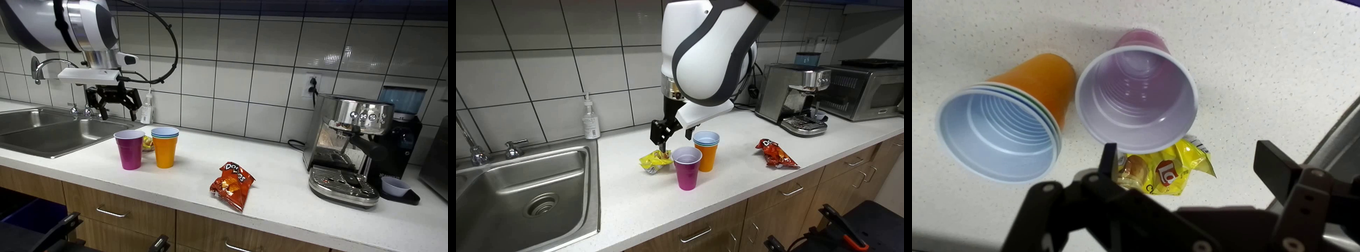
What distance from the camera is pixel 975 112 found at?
0.229 metres

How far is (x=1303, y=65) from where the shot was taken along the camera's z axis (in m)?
0.280

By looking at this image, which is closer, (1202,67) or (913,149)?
(1202,67)

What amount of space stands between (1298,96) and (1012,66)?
33.6cm

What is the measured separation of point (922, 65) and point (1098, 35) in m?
0.217

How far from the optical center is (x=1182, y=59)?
28.5cm

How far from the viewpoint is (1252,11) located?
0.834 ft

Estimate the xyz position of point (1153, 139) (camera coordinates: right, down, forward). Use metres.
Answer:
(0.013, 0.011, 0.219)

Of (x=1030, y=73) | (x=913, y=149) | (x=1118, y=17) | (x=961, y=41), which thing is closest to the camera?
(x=1030, y=73)

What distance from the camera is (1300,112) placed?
1.022ft

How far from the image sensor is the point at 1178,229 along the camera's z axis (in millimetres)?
76

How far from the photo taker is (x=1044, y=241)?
81 mm

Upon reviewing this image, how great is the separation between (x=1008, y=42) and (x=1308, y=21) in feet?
1.034

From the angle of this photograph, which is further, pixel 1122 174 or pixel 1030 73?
pixel 1122 174

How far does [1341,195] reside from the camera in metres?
0.110

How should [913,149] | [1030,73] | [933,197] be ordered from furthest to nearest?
1. [933,197]
2. [913,149]
3. [1030,73]

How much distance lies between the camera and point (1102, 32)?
275 mm

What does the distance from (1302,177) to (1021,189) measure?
1.340ft

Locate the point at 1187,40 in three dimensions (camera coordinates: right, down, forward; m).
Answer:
(0.053, -0.092, 0.273)

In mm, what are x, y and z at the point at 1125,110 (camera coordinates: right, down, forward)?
(-12, -14, 244)

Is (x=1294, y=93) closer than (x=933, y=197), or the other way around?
(x=1294, y=93)

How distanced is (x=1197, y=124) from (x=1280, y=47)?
4.89 inches

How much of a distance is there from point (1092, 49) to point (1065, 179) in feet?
0.698
